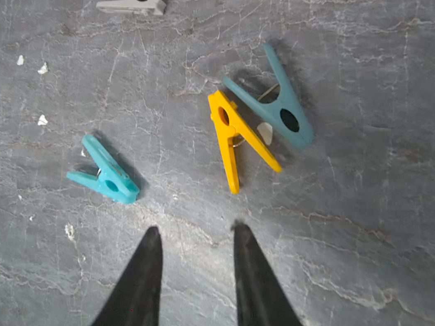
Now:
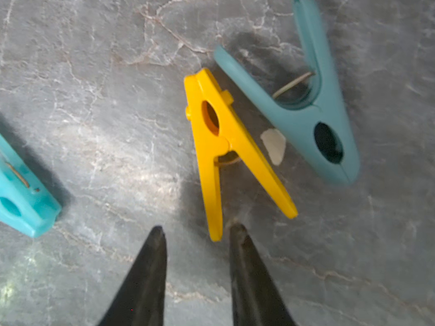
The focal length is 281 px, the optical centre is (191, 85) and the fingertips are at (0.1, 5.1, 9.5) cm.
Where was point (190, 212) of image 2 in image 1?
[219, 183]
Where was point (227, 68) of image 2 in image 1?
[229, 86]
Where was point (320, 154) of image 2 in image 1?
[286, 128]
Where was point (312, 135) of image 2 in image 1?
[280, 117]
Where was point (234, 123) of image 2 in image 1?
[238, 118]
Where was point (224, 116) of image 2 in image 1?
[232, 114]
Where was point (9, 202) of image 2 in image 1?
[111, 183]
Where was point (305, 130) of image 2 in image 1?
[275, 114]
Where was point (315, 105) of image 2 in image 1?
[278, 99]
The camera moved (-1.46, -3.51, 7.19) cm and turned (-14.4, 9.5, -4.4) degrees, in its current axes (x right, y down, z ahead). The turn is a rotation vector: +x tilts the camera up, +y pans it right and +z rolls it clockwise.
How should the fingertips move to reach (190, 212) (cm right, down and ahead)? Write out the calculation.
Same point in image 1: (219, 183)
Lens distortion: small
With the camera's turn undone = (219, 183) rotated by (14.4, -9.5, 4.4) degrees = (167, 109)
Disparity in y = 109 - 212 = -103 px
Pixels from centre = 109 - 85 = 24 px
Depth = (focal length * move down - pixels from centre * move ahead) / disparity = (281 * (-3.51) - 24 * 7.19) / (-103) = (-986.31 - 172.56) / (-103) = -1158.87 / (-103) = 11.3 cm
Right of the camera ~ 0.0 cm
Down from the camera ~ 4.8 cm
Offset = (right, down, depth) - fingertips = (0.0, 4.8, 11.3) - (0.1, 5.1, 9.5) = (-0.1, -0.3, 1.8) cm
Would closing now pinch that exact spot? no
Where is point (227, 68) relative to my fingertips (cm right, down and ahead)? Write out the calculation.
Same point in image 1: (229, 86)
Lens distortion: small
With the camera's turn undone = (229, 86) rotated by (14.4, -9.5, 4.4) degrees = (185, 15)
Disparity in y = 15 - 68 = -53 px
Pixels from centre = 15 - 85 = -70 px
Depth = (focal length * move down - pixels from centre * move ahead) / disparity = (281 * (-3.51) - (-70) * 7.19) / (-53) = (-986.31 - (-503.3)) / (-53) = -483.01 / (-53) = 9.1 cm
Right of the camera = (x - centre x) * depth / focal length = (227 - 191) * 9.1 / 281 = 1.2 cm
Down from the camera = (y - centre y) * depth / focal length = (68 - 85) * 9.1 / 281 = -0.6 cm
Offset = (right, down, depth) - fingertips = (1.2, -0.6, 9.1) - (0.1, 5.1, 9.5) = (1.1, -5.7, -0.4) cm
Would closing now pinch that exact spot? no
